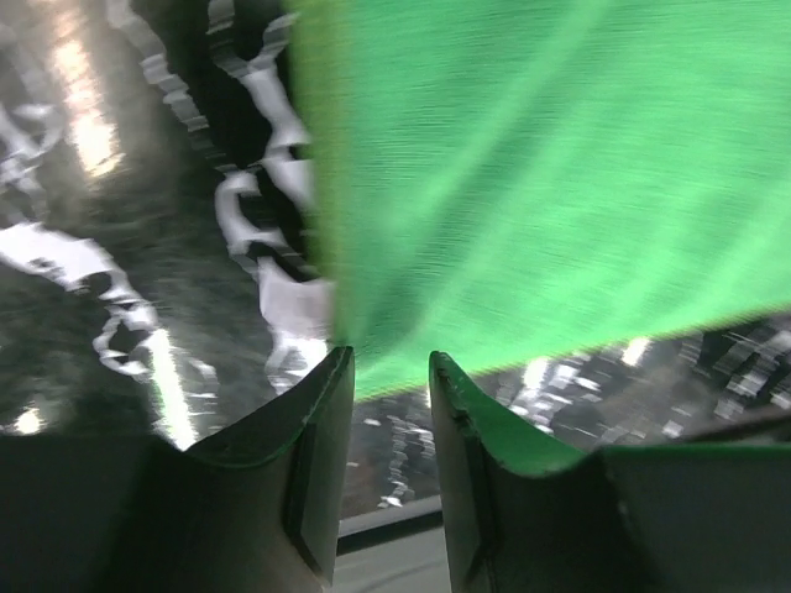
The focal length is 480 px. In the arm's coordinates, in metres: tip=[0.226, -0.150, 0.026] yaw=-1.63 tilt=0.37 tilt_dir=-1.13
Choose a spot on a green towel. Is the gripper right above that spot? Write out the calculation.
Green towel: at (553, 176)
Going straight down, the gripper lands at: (379, 336)
Gap right in the image ≈ 0.054 m
Gap up in the image ≈ 0.049 m
Image right, in the arm's axes = (cos(yaw), sin(yaw)) = (cos(-1.63), sin(-1.63)) = (-0.059, -0.998)
Image up, in the arm's axes = (-sin(yaw), cos(yaw)) = (0.998, -0.059)
Move = gap right × image right + gap up × image up = 0.054 × (-0.059, -0.998) + 0.049 × (0.998, -0.059) = (0.046, -0.057) m
New position = tip + move = (0.226, -0.150) + (0.046, -0.057) = (0.272, -0.207) m
Distance to move = √(0.046² + (-0.057)²) = 0.073 m
Lined up (within 0.02 m)? 0.073 ≥ 0.02, so no
